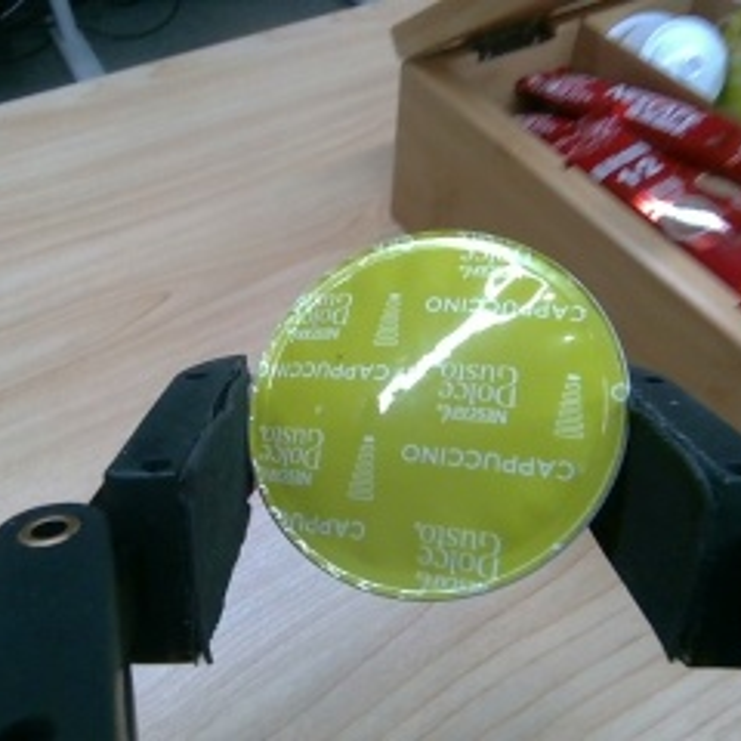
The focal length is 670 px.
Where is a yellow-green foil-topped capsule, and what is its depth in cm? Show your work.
Location: (436, 424)
Endpoints: (254, 415), (625, 415)
Apparent span = 625 - 254 = 371 px
Real span ≈ 4.7 cm
Distance from the camera = focal length × real span / apparent span = 670 × 4.7 / 371 = 8.5 cm
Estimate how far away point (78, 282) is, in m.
0.28
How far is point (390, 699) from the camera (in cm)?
18.8
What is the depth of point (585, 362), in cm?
8.1
